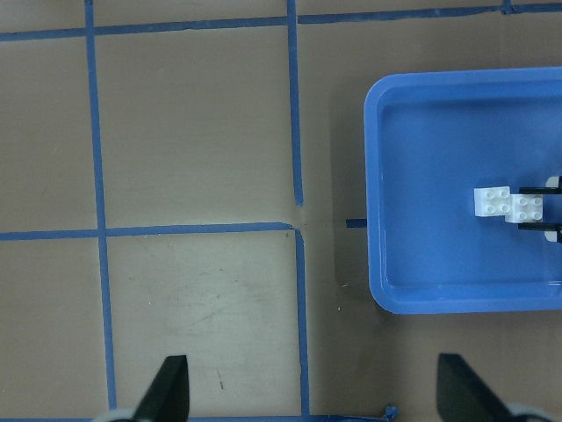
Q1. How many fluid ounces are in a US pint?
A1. 16 fluid ounces

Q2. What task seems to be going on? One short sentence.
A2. Small white blocks seem to be being picked up from or placed in a blue tray.

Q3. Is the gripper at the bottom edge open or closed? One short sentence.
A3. The gripper is open.

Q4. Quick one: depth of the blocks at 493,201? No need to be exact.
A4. 457 millimeters

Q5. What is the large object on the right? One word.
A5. Tray

